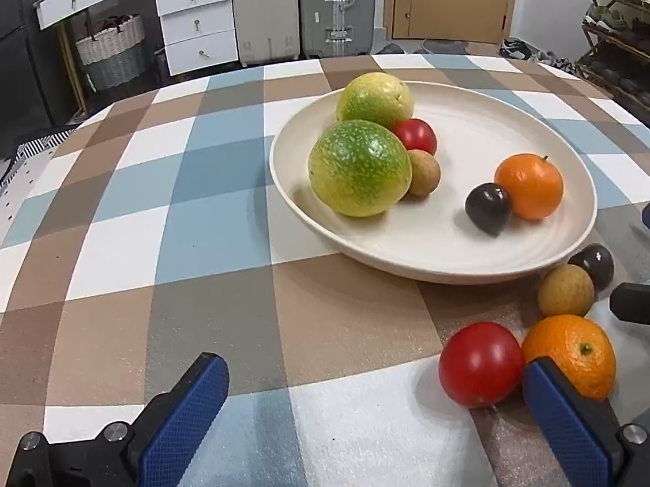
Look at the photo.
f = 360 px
Given the green mottled fruit near column 357, row 164 and the glossy red tomato near column 483, row 359, the object that is smaller in reality is the glossy red tomato.
direction to move the small tan fruit near column 566, row 291 to reach the green mottled fruit near column 357, row 164, left or right: left
Left/right direction to push the orange near column 573, row 341 to the green mottled fruit near column 357, row 164: left.
In the camera's frame, moving the small tan fruit near column 566, row 291 to where the glossy red tomato near column 483, row 359 is takes 2.0 inches to the left, 0.9 inches down and 1.0 inches back.
the green mottled fruit near column 357, row 164 is the destination; in depth from the camera, the orange near column 573, row 341 goes farther
Sliding the glossy red tomato near column 483, row 359 over to the green mottled fruit near column 357, row 164 would move it in the image in this vertical direction: up.
